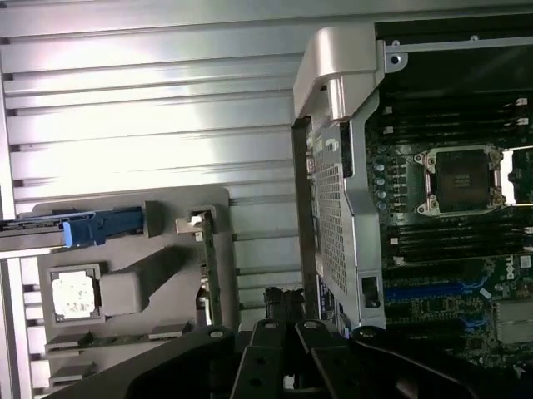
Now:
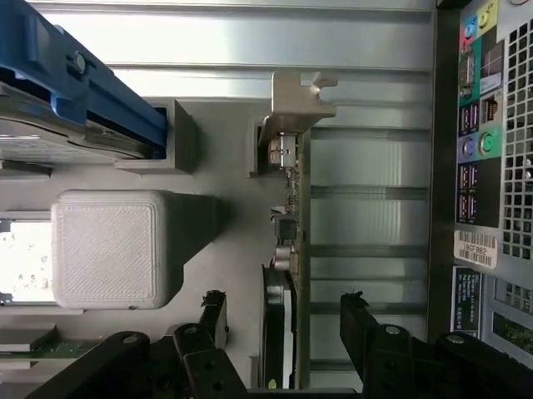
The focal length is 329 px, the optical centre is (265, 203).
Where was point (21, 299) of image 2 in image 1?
[69, 317]
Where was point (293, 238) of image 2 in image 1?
[207, 274]
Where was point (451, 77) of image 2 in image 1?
[304, 166]
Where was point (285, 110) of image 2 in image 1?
[182, 233]
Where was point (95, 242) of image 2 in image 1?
[116, 293]
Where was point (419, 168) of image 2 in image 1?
[296, 217]
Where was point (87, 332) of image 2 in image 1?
[108, 333]
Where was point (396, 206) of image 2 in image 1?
[284, 241]
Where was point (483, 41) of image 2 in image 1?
[312, 152]
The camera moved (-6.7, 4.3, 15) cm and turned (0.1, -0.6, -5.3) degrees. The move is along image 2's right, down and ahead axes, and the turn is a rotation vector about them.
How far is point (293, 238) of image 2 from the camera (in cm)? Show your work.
Same point in image 1: (207, 274)
Lens distortion: small
Corrected for the turn = (207, 274) rotated by (-0.1, 0.6, 5.3) degrees = (204, 269)
Shift in x = 204 − 293 = -89 px
Pixels from centre = 204 − 265 = -61 px
Depth = (focal length × move right − pixels from centre × move ahead) ÷ shift = (329 × (-6.7) − (-61) × 15) ÷ (-89) = (-2204.3 − (-915)) ÷ (-89) = -1289.3 ÷ (-89) = 14.5 cm
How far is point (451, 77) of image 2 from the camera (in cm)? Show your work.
Same point in image 1: (304, 166)
Lens distortion: small
Corrected for the turn = (304, 166) rotated by (-0.1, 0.6, 5.3) degrees = (311, 170)
Shift in x = 311 − 451 = -140 px
Pixels from centre = 311 − 265 = 46 px
Depth = (focal length × move right − pixels from centre × move ahead) ÷ shift = (329 × (-6.7) − 46 × 15) ÷ (-140) = (-2204.3 − 690) ÷ (-140) = -2894.3 ÷ (-140) = 20.7 cm
